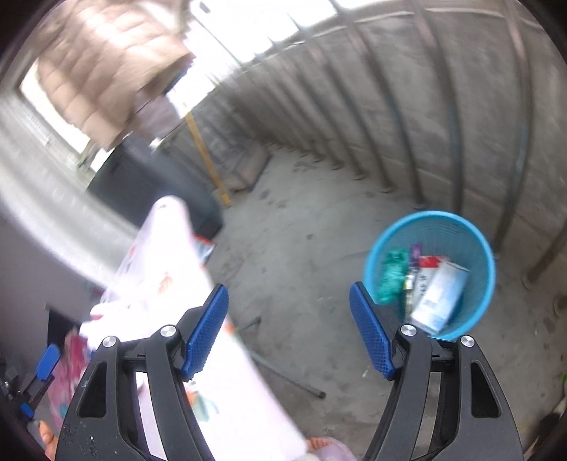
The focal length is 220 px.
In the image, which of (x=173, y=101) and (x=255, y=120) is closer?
(x=173, y=101)

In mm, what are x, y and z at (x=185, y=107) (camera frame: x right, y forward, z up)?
(-660, 1103, 811)

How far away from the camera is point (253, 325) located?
0.757m

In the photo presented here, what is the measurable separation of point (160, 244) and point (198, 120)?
4.345ft

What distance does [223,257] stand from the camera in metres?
1.098

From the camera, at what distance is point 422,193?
63.4 centimetres

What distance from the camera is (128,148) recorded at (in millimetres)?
778

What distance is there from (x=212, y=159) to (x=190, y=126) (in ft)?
1.203

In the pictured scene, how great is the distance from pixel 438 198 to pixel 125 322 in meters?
0.884

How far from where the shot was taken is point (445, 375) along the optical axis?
5.4 cm

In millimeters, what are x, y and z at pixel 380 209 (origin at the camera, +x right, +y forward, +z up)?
(332, 738, 93)

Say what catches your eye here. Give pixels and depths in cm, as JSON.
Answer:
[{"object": "metal table leg", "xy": [291, 376], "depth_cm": 57.2}, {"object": "yellow pole", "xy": [207, 159], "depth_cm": 125.5}]

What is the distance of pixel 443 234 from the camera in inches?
15.11

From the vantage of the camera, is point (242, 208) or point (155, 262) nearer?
point (155, 262)

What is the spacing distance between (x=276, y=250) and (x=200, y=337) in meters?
0.838

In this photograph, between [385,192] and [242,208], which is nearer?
[385,192]

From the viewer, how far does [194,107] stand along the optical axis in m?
1.285
